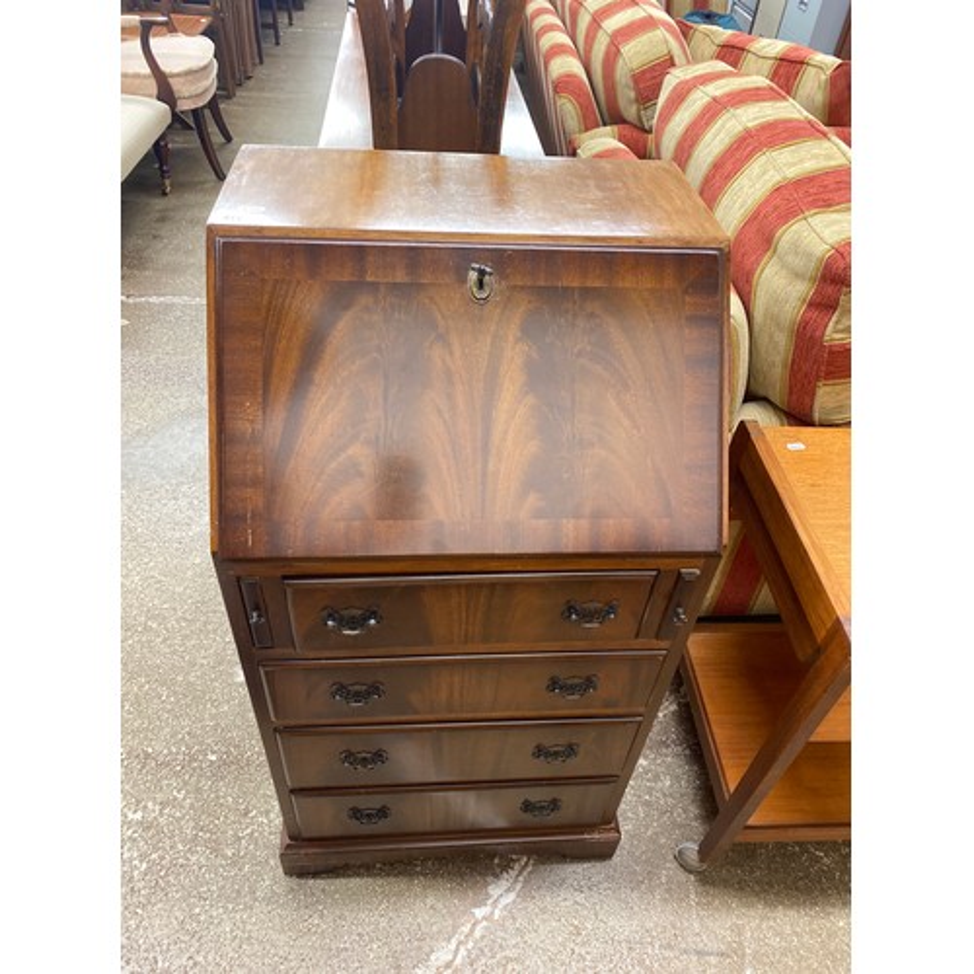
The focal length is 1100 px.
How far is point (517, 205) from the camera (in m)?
1.26
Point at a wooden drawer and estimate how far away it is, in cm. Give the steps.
Pixel: (462, 688)
Opposite edges: (267, 692), (653, 680)
Size in the image = √((653 - 267)² + (692 - 680)²) = 386 px
Actual size ≈ 49.1 cm
Depth = focal length · actual size / size in the image = 1100 · 49.1 / 386 = 139.9 cm
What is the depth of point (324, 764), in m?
1.50
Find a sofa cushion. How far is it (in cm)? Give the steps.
Pixel: (772, 228)
Opposite edges: (713, 61), (838, 423)
Size in the image = √((838 - 713)² + (423 - 61)²) = 383 px
Actual size ≈ 57.8 cm
Depth = focal length · actual size / size in the image = 1100 · 57.8 / 383 = 166.0 cm
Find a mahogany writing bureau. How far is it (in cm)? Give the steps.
Pixel: (458, 486)
Opposite edges: (447, 848), (470, 158)
Size in the image = √((470 - 447)² + (848 - 158)²) = 690 px
Actual size ≈ 77.5 cm
Depth = focal length · actual size / size in the image = 1100 · 77.5 / 690 = 123.6 cm
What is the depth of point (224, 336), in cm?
118.4
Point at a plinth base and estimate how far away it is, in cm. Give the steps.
Pixel: (441, 844)
Opposite edges: (281, 856), (620, 836)
Size in the image = √((620 - 281)² + (856 - 836)²) = 340 px
Actual size ≈ 52.6 cm
Depth = focal length · actual size / size in the image = 1100 · 52.6 / 340 = 170.2 cm
